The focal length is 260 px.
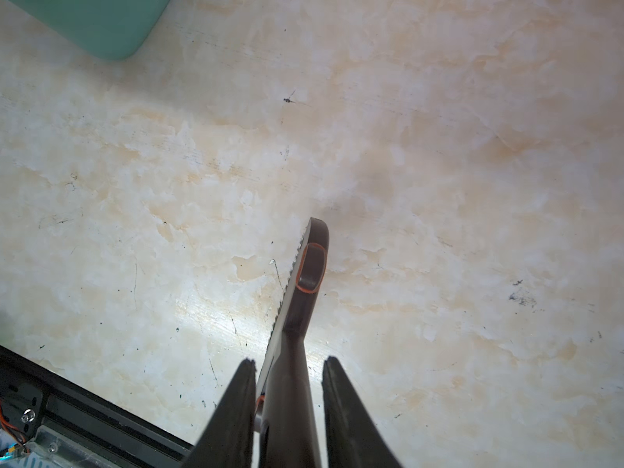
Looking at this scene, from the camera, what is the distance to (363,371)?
12.25 inches

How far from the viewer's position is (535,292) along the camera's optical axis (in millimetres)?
301

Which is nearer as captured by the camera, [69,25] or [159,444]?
[69,25]

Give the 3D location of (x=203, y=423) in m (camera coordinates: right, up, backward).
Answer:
(-0.135, -0.217, -0.321)

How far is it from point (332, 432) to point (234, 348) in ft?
0.918

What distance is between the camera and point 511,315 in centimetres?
30.3

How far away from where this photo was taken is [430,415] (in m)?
0.310

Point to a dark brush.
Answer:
(307, 263)

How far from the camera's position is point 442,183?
301 mm

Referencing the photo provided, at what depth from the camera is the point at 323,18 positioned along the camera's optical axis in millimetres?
300

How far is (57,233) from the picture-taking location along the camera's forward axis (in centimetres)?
32.1

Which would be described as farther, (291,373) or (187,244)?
(187,244)

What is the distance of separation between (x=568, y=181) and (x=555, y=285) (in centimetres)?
10.2

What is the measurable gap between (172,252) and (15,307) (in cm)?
24.4

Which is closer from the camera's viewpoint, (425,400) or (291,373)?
(291,373)

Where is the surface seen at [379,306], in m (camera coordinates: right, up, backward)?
(0.074, -0.076, -0.308)

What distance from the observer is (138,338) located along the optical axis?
12.65 inches

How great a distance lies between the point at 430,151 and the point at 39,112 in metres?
0.504
